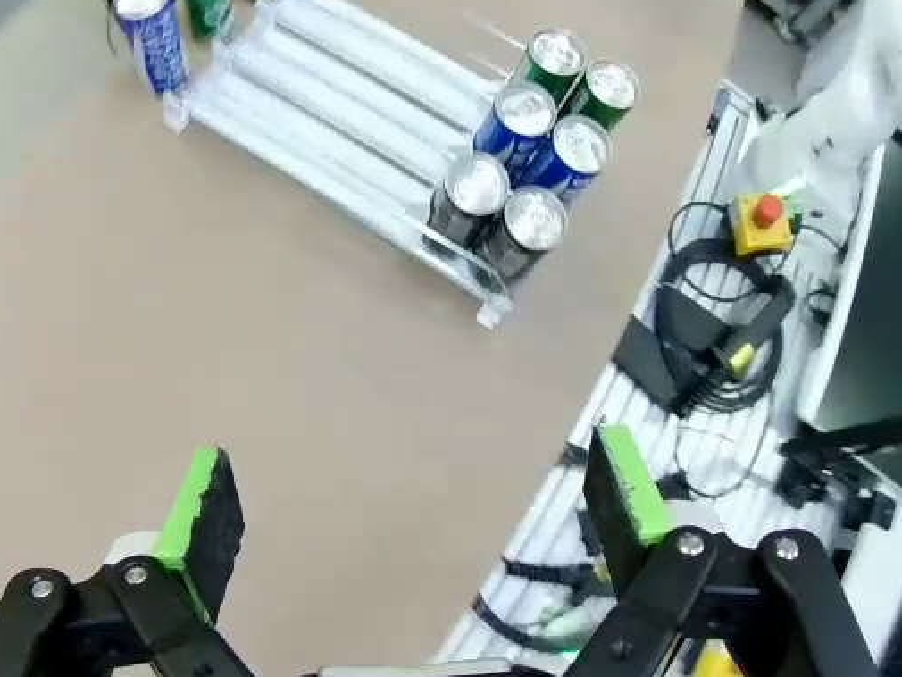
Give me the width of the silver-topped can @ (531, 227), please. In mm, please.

It measures about 45 millimetres.

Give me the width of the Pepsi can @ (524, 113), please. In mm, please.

It measures about 48 millimetres.

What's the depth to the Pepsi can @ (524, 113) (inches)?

It's about 19.5 inches away.

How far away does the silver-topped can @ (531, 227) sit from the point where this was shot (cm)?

Roughly 48.4 centimetres.

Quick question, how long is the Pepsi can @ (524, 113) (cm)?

I make the Pepsi can @ (524, 113) about 6.9 centimetres.

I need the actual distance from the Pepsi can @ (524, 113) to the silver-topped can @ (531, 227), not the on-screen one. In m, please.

I get 0.093 metres.

